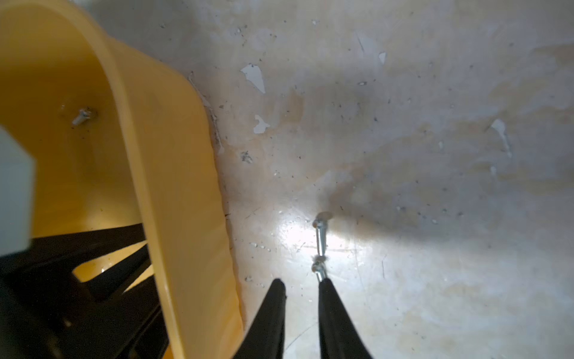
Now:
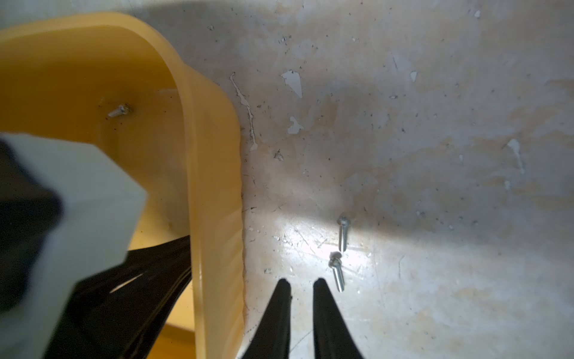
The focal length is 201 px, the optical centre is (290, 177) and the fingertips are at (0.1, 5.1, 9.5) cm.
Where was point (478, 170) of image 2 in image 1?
[460, 156]
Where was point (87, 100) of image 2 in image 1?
[46, 112]
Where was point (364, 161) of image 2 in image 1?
[337, 156]
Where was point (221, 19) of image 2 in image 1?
[172, 15]
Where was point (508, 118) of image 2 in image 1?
[491, 96]
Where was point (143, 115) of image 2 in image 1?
[108, 118]
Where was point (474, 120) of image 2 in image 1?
[452, 101]
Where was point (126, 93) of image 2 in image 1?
[86, 97]
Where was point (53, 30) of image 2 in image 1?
out of view
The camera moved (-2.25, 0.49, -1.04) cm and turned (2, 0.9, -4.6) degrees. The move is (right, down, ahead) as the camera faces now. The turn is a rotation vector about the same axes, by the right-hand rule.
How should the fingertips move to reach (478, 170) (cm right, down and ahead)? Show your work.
Match in image 1: (460, 156)
Lens distortion: small
With the camera's turn undone = (460, 156) rotated by (-2, -0.9, 4.6) degrees = (455, 177)
Parallax in x = 455 - 478 = -23 px
Pixels from centre = 455 - 290 = 165 px
Depth = (focal length * move right - pixels from centre * move ahead) / parallax = (201 * (-2.25) - 165 * (-1.04)) / (-23) = (-452.25 - (-171.6)) / (-23) = -280.65 / (-23) = 12.2 cm
Right of the camera = (x - centre x) * depth / focal length = (478 - 290) * 12.2 / 201 = 11.4 cm
Down from the camera = (y - centre y) * depth / focal length = (170 - 177) * 12.2 / 201 = -0.4 cm
Offset = (right, down, depth) - fingertips = (11.4, -0.4, 12.2) - (0.1, 5.1, 9.5) = (11.3, -5.5, 2.7) cm
Would closing now pinch that exact spot? no
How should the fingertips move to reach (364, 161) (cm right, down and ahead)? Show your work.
Match in image 1: (337, 156)
Lens distortion: small
With the camera's turn undone = (337, 156) rotated by (-2, -0.9, 4.6) degrees = (335, 167)
Parallax in x = 335 - 364 = -29 px
Pixels from centre = 335 - 290 = 45 px
Depth = (focal length * move right - pixels from centre * move ahead) / parallax = (201 * (-2.25) - 45 * (-1.04)) / (-29) = (-452.25 - (-46.8)) / (-29) = -405.45 / (-29) = 14.0 cm
Right of the camera = (x - centre x) * depth / focal length = (364 - 290) * 14.0 / 201 = 5.2 cm
Down from the camera = (y - centre y) * depth / focal length = (161 - 177) * 14.0 / 201 = -1.1 cm
Offset = (right, down, depth) - fingertips = (5.2, -1.1, 14.0) - (0.1, 5.1, 9.5) = (5.1, -6.2, 4.5) cm
Would closing now pinch that exact spot? no
